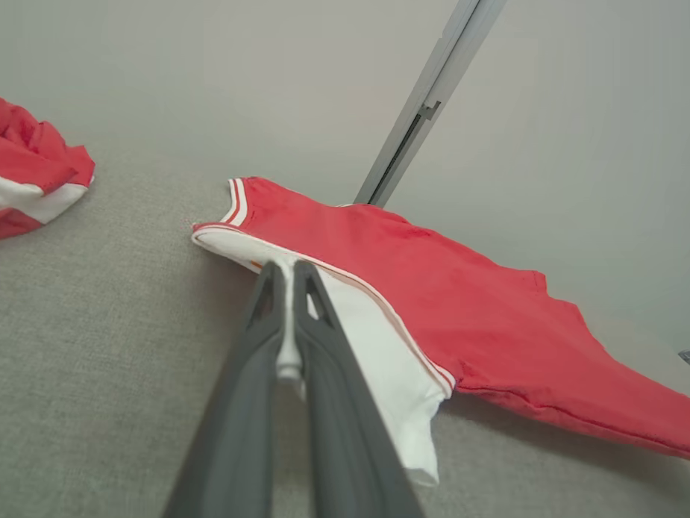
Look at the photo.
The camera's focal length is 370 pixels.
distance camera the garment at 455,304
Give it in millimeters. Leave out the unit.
330
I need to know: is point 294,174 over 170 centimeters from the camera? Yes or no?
No
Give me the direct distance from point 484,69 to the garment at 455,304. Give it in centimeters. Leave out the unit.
49.9
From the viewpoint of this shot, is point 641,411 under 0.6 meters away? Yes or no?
Yes
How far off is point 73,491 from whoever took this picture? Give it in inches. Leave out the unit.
5.0
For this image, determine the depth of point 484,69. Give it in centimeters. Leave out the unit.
64.1
